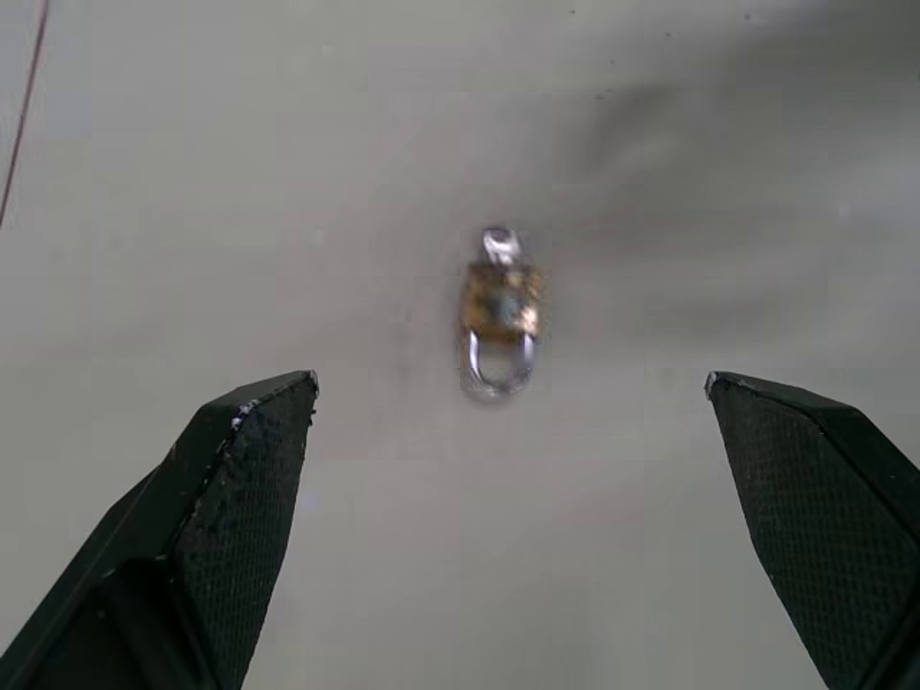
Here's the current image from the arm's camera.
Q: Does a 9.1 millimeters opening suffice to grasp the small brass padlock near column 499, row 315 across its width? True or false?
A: False.
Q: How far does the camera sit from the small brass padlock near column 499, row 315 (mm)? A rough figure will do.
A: Roughly 169 millimeters.
